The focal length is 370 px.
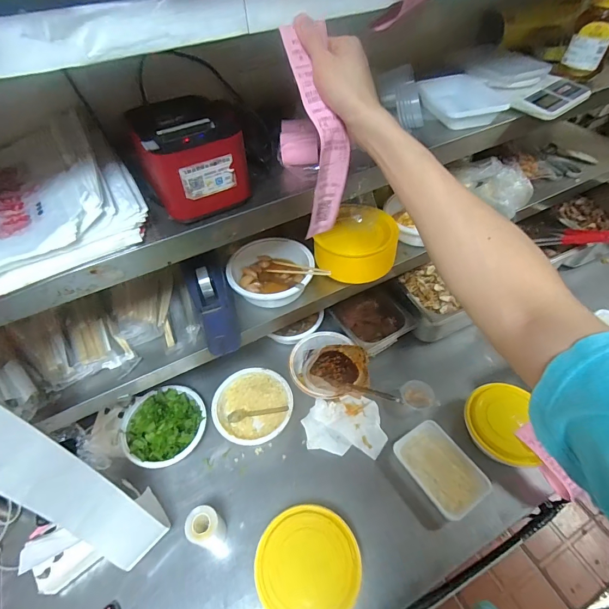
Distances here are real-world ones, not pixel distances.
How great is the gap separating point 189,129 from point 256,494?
25.79 inches

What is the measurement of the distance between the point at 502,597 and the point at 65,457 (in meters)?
1.453

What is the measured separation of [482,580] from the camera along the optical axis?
1.273 m

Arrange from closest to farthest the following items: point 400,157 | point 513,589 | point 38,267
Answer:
point 400,157 → point 38,267 → point 513,589

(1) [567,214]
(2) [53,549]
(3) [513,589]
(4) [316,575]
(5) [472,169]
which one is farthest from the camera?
(3) [513,589]

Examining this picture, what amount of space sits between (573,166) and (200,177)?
102.6 cm

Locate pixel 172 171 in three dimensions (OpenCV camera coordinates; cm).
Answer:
(-16.0, -16.2, 44.9)

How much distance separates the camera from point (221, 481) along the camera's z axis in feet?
2.428

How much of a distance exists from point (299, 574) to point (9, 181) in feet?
2.386

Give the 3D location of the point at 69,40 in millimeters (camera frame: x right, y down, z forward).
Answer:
(-203, -227, 318)

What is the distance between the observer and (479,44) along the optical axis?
0.874 m

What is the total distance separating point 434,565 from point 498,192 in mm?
751

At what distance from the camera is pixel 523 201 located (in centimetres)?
84.0

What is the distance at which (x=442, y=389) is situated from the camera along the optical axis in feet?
3.014

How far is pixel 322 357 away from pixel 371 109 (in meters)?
0.574

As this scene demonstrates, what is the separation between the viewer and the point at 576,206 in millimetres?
1140

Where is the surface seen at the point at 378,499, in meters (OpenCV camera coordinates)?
(0.145, 0.383, 0.723)

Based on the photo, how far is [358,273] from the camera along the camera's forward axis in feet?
2.592

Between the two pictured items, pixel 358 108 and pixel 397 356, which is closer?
pixel 358 108

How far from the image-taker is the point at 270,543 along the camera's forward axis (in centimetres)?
60.5

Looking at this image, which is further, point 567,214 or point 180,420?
point 567,214

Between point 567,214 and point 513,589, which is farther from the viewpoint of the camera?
point 513,589

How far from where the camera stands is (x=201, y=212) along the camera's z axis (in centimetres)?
49.3
